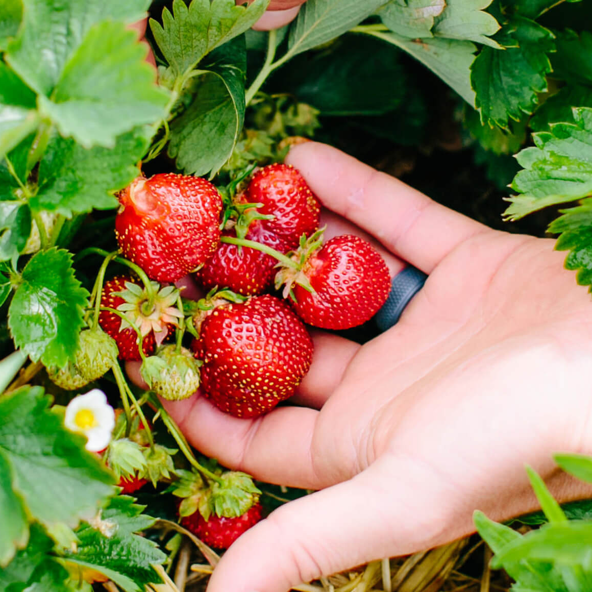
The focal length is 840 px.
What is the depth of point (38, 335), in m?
0.208
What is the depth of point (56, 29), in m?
0.171
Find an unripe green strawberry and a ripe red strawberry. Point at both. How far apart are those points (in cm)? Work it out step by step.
Unripe green strawberry: pixel (87, 360), depth ≈ 22.5 cm
Ripe red strawberry: pixel (251, 355), depth ≈ 24.3 cm
Gap in the image plane ≈ 4.4 cm
Depth gap = 24.3 − 22.5 = 1.8 cm
Straight-line distance = √(gap in the image plane² + depth gap²) = √(4.4² + 1.8²) = 4.8 cm
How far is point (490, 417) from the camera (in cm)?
20.5
